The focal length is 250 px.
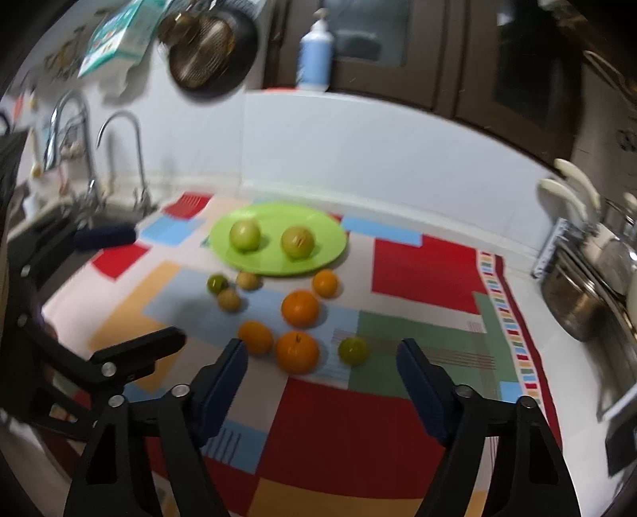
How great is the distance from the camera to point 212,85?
0.34 meters

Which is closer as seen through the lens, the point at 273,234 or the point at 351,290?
the point at 351,290

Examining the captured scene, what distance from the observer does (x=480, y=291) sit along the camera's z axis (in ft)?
1.18

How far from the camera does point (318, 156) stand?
1.423 ft

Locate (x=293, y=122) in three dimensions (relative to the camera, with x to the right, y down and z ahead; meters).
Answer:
(-0.055, -0.286, 0.400)

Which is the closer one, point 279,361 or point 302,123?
point 279,361

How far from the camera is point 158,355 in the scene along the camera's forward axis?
9.9 centimetres

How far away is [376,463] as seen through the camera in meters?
0.15

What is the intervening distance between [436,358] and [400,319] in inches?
2.69

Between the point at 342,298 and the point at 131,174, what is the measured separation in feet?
2.34

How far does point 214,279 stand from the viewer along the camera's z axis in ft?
0.90

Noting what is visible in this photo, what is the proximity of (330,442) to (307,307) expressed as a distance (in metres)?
0.13

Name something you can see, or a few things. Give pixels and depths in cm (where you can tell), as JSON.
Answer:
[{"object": "soap bottle", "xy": [315, 56]}, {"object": "green plate", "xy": [331, 237], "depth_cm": 40.1}, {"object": "patchwork cloth", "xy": [418, 259], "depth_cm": 40.6}]

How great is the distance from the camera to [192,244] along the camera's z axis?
0.37 metres

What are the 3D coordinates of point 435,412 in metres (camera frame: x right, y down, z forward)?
(0.039, 0.047, 0.067)

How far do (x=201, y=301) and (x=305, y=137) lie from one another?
0.35m

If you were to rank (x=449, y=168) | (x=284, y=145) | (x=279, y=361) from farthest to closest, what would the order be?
(x=284, y=145) → (x=449, y=168) → (x=279, y=361)

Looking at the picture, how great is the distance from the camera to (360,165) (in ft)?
1.40
